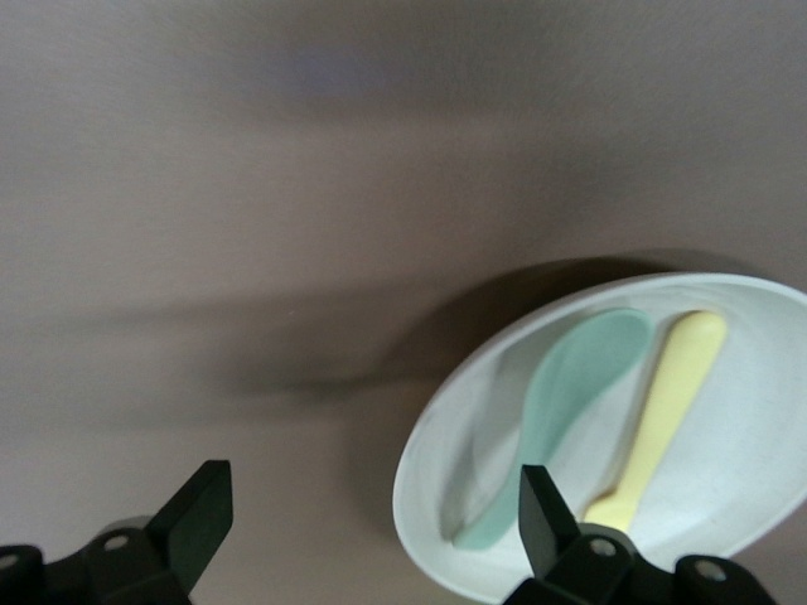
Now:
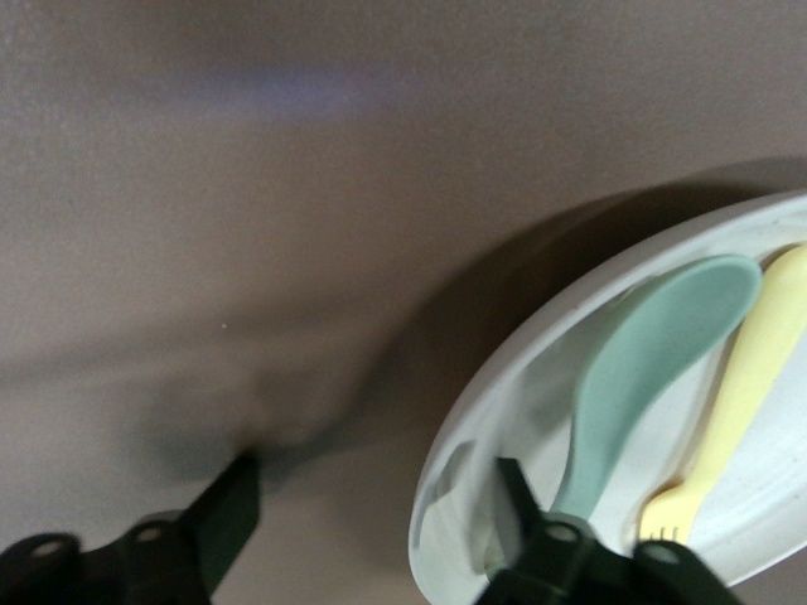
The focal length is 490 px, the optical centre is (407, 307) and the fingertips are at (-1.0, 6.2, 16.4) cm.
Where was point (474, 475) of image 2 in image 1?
[451, 452]
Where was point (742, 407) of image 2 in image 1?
[659, 431]
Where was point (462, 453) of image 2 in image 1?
[440, 429]
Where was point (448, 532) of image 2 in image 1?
[425, 501]
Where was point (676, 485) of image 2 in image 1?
[611, 493]
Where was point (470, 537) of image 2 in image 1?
[442, 507]
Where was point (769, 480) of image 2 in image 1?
[692, 504]
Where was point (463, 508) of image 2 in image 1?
[438, 481]
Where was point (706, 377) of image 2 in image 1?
[633, 404]
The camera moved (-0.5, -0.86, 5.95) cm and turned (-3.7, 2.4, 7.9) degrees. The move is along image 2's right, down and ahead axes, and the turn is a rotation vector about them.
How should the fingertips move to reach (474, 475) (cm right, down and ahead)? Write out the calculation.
Match in image 1: (451, 452)
Lens distortion: small
Corrected for the turn = (451, 452) rotated by (3.7, -2.4, -7.9) degrees = (447, 412)
Parallax in y = 412 - 475 = -63 px
Pixels from centre = 412 - 307 = 105 px
Depth = (focal length × move down - pixels from centre × move ahead) / parallax = (490 × (-0.86) - 105 × 5.95) / (-63) = (-421.4 - 624.75) / (-63) = -1046.15 / (-63) = 16.6 cm
Right of the camera = (x - centre x) × depth / focal length = (474 - 407) × 16.6 / 490 = 2.3 cm
Down from the camera = (y - centre y) × depth / focal length = (475 - 307) × 16.6 / 490 = 5.7 cm
From the fingertips = (right, down, depth) - fingertips = (2.3, 5.7, 16.6) - (-1.0, 6.2, 16.4) = (3.3, -0.5, 0.2) cm
If I closed now, would that point be between the fingertips? maybe
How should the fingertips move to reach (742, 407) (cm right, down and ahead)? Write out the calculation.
Match in image 1: (659, 431)
Lens distortion: small
Corrected for the turn = (659, 431) rotated by (3.7, -2.4, -7.9) degrees = (643, 363)
Parallax in x = 643 - 742 = -99 px
Pixels from centre = 643 - 407 = 236 px
Depth = (focal length × move right - pixels from centre × move ahead) / parallax = (490 × (-0.5) - 236 × 5.95) / (-99) = (-245 - 1404.2) / (-99) = -1649.2 / (-99) = 16.7 cm
Right of the camera ≈ 11.6 cm
Down from the camera ≈ 3.4 cm
From the fingertips = (right, down, depth) - fingertips = (11.6, 3.4, 16.7) - (-1.0, 6.2, 16.4) = (12.6, -2.8, 0.3) cm
If I closed now, would that point be between the fingertips? no
